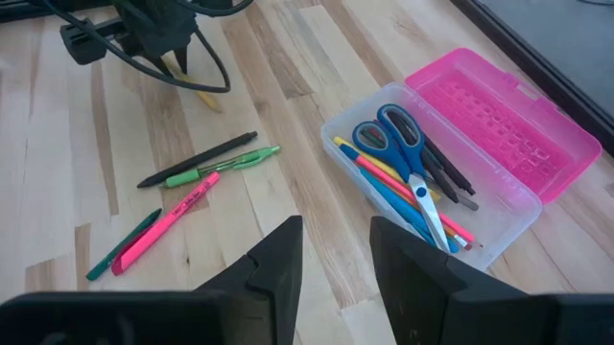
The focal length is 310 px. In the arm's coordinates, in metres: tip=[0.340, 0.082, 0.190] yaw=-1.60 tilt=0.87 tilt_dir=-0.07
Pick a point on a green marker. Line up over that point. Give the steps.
Green marker: at (126, 243)
Where the gripper would land: (307, 302)
Offset right in the picture: about -0.182 m
Offset up in the picture: about 0.051 m
Picture right, in the arm's axes = (cos(yaw), sin(yaw)) = (cos(-1.60), sin(-1.60)) = (-0.029, -1.000)
Picture up, in the arm's axes = (-sin(yaw), cos(yaw)) = (1.000, -0.029)
Move = offset right * picture right + offset up * picture up = -0.182 * (-0.029, -1.000) + 0.051 * (1.000, -0.029) = (0.056, 0.181) m
New position = tip + move = (0.340, 0.082) + (0.056, 0.181) = (0.396, 0.263) m
Distance to move = sqrt(0.056^2 + 0.181^2) = 0.189 m
Lined up before the move (within 0.02 m)? 0.189 >= 0.02, so no
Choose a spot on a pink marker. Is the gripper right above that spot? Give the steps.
Pink marker: at (169, 222)
Where the gripper would land: (307, 302)
Offset right in the picture: about -0.143 m
Offset up in the picture: about 0.074 m
Picture right, in the arm's axes = (cos(yaw), sin(yaw)) = (cos(-1.60), sin(-1.60)) = (-0.029, -1.000)
Picture up, in the arm's axes = (-sin(yaw), cos(yaw)) = (1.000, -0.029)
Move = offset right * picture right + offset up * picture up = -0.143 * (-0.029, -1.000) + 0.074 * (1.000, -0.029) = (0.078, 0.141) m
New position = tip + move = (0.340, 0.082) + (0.078, 0.141) = (0.418, 0.223) m
Distance to move = sqrt(0.078^2 + 0.141^2) = 0.161 m
Lined up (within 0.02 m)? 0.161 >= 0.02, so no
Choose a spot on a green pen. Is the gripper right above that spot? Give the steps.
Green pen: at (221, 165)
Where the gripper would land: (307, 302)
Offset right in the picture: about -0.100 m
Offset up in the picture: about 0.145 m
Picture right, in the arm's axes = (cos(yaw), sin(yaw)) = (cos(-1.60), sin(-1.60)) = (-0.029, -1.000)
Picture up, in the arm's axes = (-sin(yaw), cos(yaw)) = (1.000, -0.029)
Move = offset right * picture right + offset up * picture up = -0.100 * (-0.029, -1.000) + 0.145 * (1.000, -0.029) = (0.148, 0.096) m
New position = tip + move = (0.340, 0.082) + (0.148, 0.096) = (0.488, 0.178) m
Distance to move = sqrt(0.148^2 + 0.096^2) = 0.176 m
Lined up (within 0.02 m)? 0.176 >= 0.02, so no
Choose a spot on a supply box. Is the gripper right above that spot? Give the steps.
Supply box: at (421, 182)
Where the gripper would land: (307, 302)
Offset right in the picture: about 0.121 m
Offset up in the picture: about 0.120 m
Picture right, in the arm's axes = (cos(yaw), sin(yaw)) = (cos(-1.60), sin(-1.60)) = (-0.029, -1.000)
Picture up, in the arm's axes = (-sin(yaw), cos(yaw)) = (1.000, -0.029)
Move = offset right * picture right + offset up * picture up = 0.121 * (-0.029, -1.000) + 0.120 * (1.000, -0.029) = (0.116, -0.124) m
New position = tip + move = (0.340, 0.082) + (0.116, -0.124) = (0.456, -0.042) m
Distance to move = sqrt(0.116^2 + (-0.124)^2) = 0.170 m
Lined up (within 0.02 m)? 0.170 >= 0.02, so no
